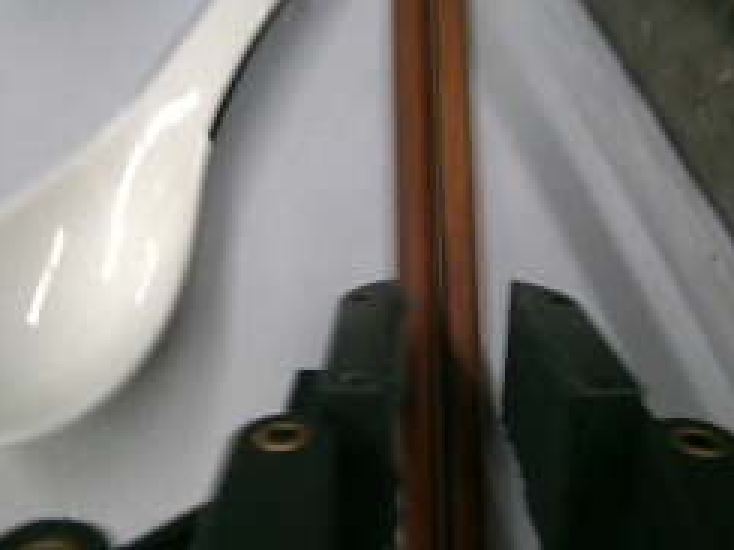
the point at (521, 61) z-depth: 142 mm
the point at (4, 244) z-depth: 117 mm
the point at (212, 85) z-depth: 126 mm
